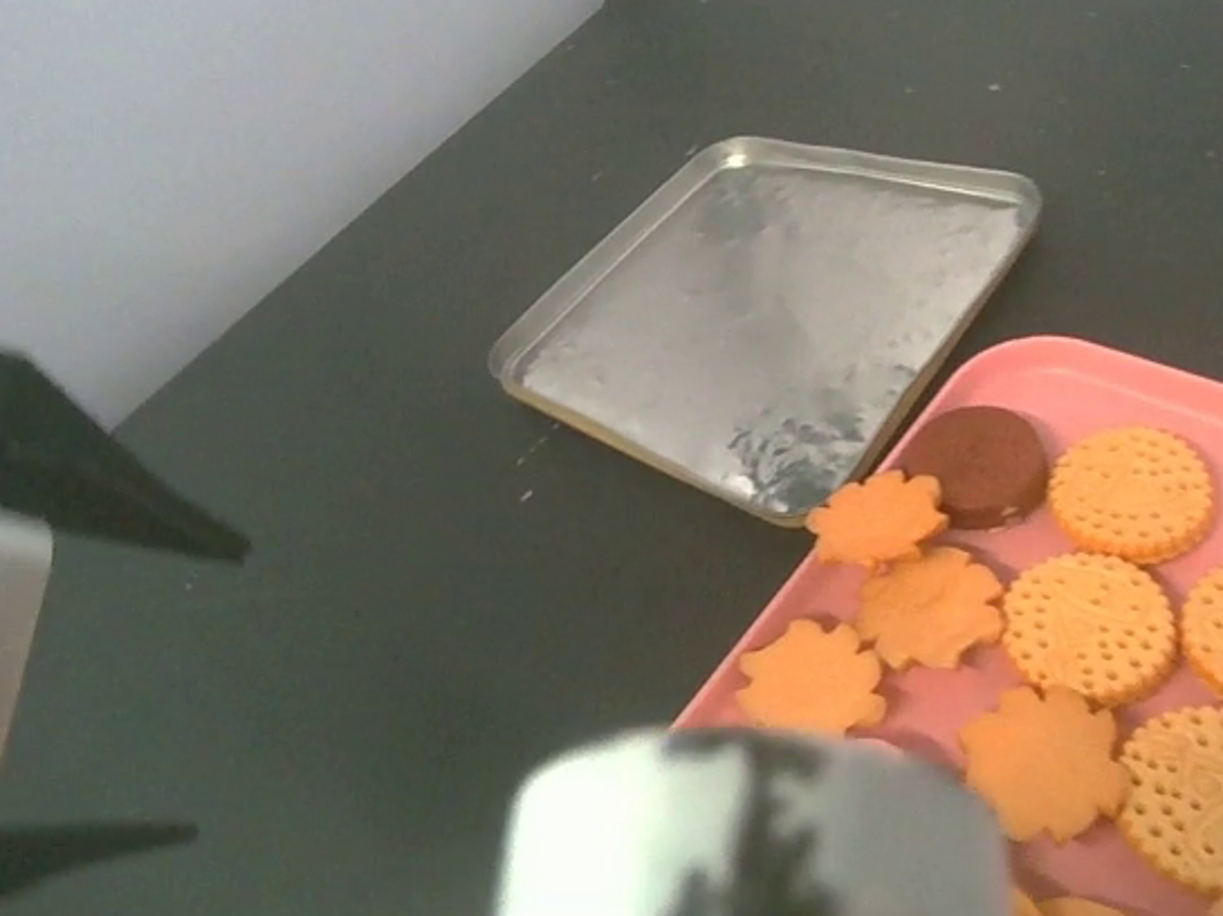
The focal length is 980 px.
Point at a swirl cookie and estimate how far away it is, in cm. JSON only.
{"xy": [1221, 820], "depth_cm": 23.0}
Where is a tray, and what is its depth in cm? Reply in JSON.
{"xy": [739, 340], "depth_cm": 40.5}
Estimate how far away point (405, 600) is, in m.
0.378
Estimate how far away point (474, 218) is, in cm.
54.9
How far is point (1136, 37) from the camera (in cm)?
46.5
